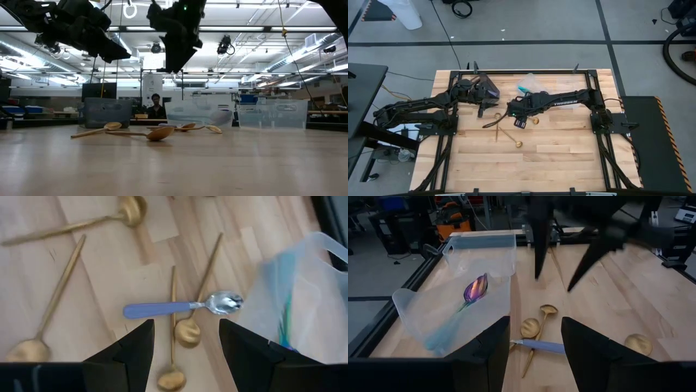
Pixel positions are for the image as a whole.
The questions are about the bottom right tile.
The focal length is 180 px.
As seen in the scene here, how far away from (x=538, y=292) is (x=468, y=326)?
18.4 cm

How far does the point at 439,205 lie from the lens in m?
2.92

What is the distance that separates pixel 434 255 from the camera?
588 mm

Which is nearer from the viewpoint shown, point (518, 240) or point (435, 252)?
point (435, 252)

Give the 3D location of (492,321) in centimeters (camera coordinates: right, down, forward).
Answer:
(-6.4, 5.4, 37.2)

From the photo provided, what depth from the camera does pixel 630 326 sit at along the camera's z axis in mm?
350

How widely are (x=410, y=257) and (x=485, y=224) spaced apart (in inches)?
51.24

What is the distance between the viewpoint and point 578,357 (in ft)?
0.27

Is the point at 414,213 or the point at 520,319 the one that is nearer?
the point at 520,319

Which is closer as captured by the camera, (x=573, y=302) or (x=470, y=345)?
(x=470, y=345)

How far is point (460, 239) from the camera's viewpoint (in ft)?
2.15

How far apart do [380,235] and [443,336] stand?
313.1 cm

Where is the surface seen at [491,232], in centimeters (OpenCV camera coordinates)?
(-14.0, -28.3, 78.5)

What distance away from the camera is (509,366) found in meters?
0.29

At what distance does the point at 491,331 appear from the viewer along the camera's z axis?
0.08 metres

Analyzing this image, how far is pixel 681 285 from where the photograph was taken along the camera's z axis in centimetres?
44.6

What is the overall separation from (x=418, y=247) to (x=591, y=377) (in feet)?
10.35
